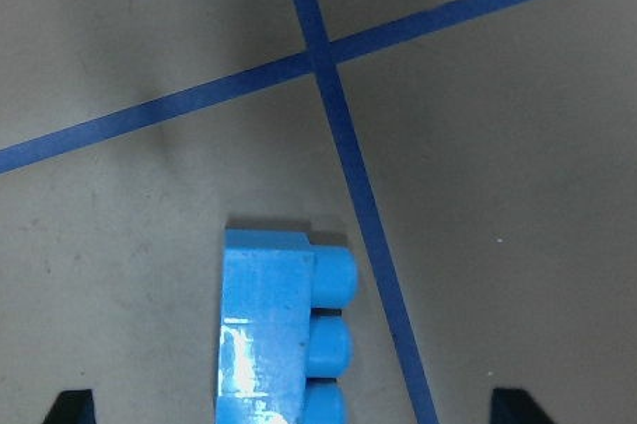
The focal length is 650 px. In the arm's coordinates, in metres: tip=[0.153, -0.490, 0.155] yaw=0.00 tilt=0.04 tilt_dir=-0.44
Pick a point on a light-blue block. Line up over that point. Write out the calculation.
Light-blue block: pixel (280, 346)
Going straight down, the gripper lands at: (268, 273)
Offset right in the picture ≈ 0.004 m
Offset up in the picture ≈ -0.032 m
Picture right, in the arm's axes = (cos(yaw), sin(yaw)) = (cos(0.00), sin(0.00)) = (1.000, 0.000)
Picture up, in the arm's axes = (-sin(yaw), cos(yaw)) = (0.000, 1.000)
Move = offset right × picture right + offset up × picture up = 0.004 × (1.000, 0.000) + (-0.032) × (0.000, 1.000) = (0.004, -0.032) m
Target = tip + move = (0.153, -0.490) + (0.004, -0.032) = (0.157, -0.522) m
Distance to move = √(0.004² + (-0.032)²) = 0.032 m
Lined up already (within 0.02 m)? 0.032 ≥ 0.02, so no
